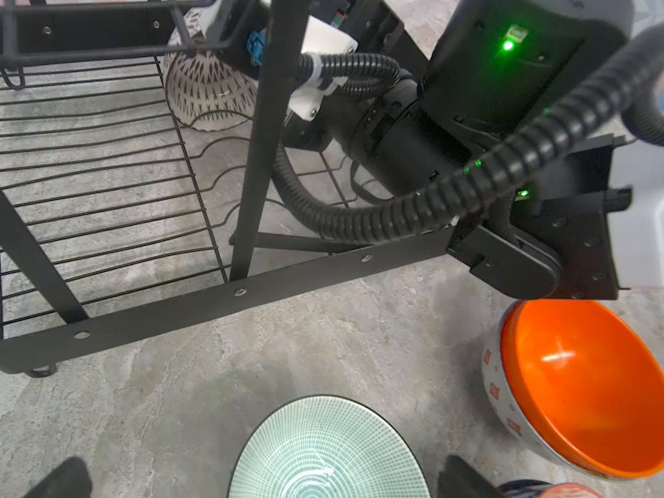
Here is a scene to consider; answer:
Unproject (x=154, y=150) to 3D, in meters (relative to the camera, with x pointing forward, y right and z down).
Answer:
(0.320, -0.169, -0.087)

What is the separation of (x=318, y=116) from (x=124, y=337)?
193mm

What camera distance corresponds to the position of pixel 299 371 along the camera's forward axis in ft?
0.888

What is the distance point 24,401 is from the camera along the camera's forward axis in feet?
0.648

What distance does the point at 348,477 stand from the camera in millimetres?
230

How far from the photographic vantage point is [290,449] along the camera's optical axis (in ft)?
0.728

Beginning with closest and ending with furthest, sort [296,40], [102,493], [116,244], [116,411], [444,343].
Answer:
[296,40] → [102,493] → [116,411] → [116,244] → [444,343]

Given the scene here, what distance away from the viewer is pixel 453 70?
0.638 ft

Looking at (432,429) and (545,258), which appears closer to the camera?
(545,258)

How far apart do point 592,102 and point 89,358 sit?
28.4 cm

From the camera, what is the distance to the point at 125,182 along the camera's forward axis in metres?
0.296

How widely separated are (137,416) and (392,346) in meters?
0.201

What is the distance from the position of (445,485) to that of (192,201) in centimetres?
28.1

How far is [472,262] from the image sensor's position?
0.758ft

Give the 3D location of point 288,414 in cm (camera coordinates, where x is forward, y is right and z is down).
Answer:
(20.3, -2.6, 9.0)

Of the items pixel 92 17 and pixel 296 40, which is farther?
pixel 92 17

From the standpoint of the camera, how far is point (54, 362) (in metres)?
0.196
